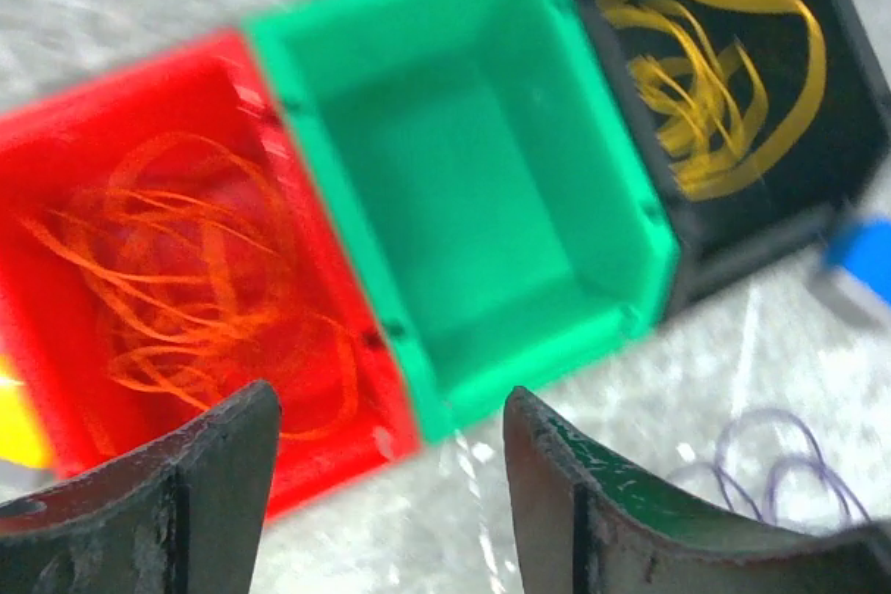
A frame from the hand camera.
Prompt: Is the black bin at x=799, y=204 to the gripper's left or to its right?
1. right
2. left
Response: 1

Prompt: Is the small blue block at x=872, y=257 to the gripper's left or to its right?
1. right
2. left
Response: 1

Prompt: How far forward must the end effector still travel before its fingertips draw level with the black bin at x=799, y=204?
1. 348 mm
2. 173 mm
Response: 2

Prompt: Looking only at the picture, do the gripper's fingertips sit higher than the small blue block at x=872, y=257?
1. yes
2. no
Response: 2

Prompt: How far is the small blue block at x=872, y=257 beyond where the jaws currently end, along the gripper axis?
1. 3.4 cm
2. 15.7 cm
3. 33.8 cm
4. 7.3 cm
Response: 2

